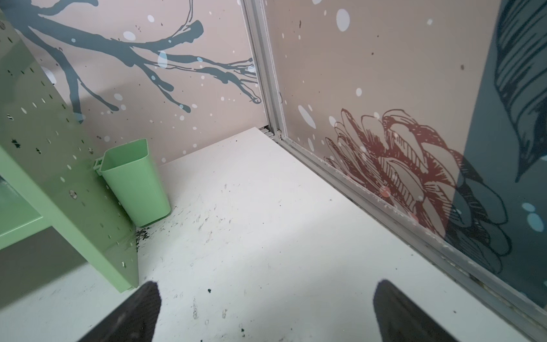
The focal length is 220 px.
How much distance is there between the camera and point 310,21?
0.322m

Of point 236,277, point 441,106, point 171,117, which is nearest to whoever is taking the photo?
point 441,106

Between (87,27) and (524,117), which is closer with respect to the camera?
(524,117)

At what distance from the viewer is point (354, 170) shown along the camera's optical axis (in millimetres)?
376

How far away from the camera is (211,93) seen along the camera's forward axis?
51.2cm

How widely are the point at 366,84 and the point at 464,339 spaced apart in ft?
0.806

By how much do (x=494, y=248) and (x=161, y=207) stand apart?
40.2cm

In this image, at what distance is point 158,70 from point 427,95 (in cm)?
47.4

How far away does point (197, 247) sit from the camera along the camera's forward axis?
0.938 feet

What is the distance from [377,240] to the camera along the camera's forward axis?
0.245 metres

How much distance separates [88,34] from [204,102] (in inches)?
9.02

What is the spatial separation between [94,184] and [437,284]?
0.382 m

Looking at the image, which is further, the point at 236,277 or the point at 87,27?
the point at 87,27

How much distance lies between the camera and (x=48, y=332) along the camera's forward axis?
0.234 meters

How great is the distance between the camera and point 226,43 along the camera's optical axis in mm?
481

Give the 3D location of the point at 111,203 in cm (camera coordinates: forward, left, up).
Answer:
(28.9, 21.9, -4.1)

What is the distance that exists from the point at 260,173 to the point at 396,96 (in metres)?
0.235

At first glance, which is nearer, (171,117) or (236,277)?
(236,277)

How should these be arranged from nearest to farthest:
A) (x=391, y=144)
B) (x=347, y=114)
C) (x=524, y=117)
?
(x=524, y=117)
(x=391, y=144)
(x=347, y=114)

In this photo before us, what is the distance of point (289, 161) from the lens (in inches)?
16.02

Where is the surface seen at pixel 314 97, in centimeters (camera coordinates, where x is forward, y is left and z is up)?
(39.4, -7.3, 12.4)

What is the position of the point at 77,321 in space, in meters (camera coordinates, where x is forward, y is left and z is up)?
(0.237, 0.215, -0.155)

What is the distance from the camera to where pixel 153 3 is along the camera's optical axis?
40.3cm
